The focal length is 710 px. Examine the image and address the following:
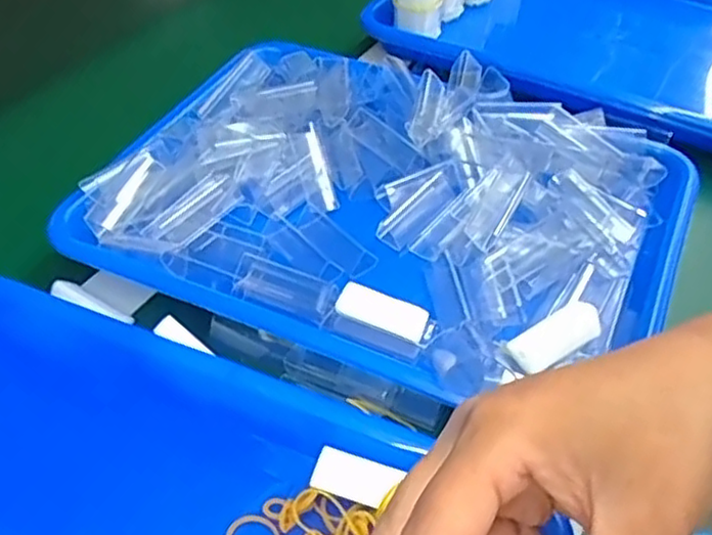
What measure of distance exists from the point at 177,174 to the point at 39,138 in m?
1.55

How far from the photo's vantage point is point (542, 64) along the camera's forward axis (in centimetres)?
66.6

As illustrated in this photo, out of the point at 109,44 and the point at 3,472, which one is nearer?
the point at 3,472

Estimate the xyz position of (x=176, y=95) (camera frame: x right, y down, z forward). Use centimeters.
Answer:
(-43.7, -41.9, 176.6)

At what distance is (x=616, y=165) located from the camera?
43.3 centimetres

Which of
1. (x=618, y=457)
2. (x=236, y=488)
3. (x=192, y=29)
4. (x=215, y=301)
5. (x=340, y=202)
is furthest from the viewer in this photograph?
(x=192, y=29)

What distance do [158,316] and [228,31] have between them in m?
1.43

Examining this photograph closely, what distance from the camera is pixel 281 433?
330 millimetres

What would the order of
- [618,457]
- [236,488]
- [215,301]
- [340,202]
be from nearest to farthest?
[618,457] < [236,488] < [215,301] < [340,202]

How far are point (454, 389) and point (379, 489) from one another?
60 millimetres

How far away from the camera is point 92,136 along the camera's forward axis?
1812mm

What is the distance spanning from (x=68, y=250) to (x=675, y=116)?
1.286 feet

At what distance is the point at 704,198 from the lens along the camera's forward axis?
19.14 inches

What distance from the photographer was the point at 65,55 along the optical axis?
5.555 feet

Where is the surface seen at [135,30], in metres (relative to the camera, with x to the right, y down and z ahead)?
(-0.508, -0.547, 1.677)

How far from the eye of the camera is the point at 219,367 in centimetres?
33.7

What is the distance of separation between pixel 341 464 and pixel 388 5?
39.7cm

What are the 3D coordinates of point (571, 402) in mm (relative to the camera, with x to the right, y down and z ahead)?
(61, 38, 200)

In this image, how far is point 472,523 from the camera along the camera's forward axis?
0.624 feet

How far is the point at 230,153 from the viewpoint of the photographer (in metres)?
0.44

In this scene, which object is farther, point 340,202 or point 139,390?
point 340,202

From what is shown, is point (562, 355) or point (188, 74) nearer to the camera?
point (562, 355)

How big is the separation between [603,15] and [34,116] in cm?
151.4
